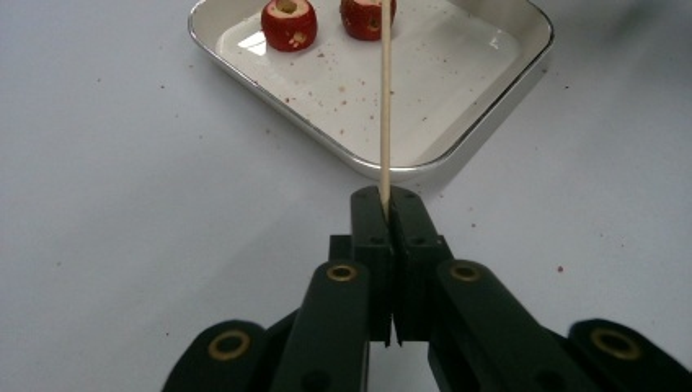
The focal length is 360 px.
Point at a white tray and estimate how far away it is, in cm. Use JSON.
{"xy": [469, 44], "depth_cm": 20.0}
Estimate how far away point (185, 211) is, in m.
0.143
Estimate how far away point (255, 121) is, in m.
0.168
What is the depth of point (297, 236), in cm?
14.0
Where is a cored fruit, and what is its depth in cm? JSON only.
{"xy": [289, 18], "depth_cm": 17.5}
